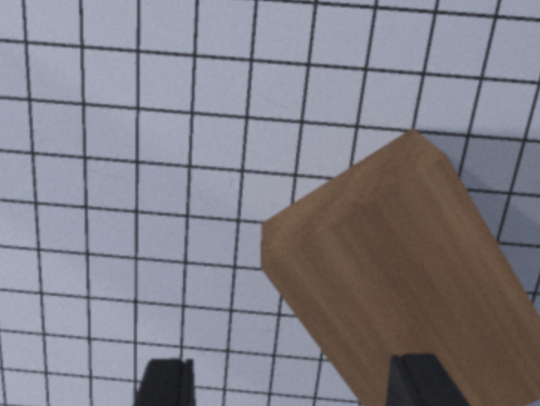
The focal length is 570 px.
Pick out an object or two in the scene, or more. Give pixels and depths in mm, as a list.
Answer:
- block [409,283]: 167 mm

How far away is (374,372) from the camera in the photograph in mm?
177

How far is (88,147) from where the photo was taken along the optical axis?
0.628ft

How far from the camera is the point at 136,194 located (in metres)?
0.20

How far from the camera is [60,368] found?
0.719 ft

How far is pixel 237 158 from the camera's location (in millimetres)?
193

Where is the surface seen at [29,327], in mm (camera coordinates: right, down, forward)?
(-93, 48, 213)

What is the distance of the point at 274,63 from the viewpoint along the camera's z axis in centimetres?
18.4

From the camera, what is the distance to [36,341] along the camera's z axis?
215 mm

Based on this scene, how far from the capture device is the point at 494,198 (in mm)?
199
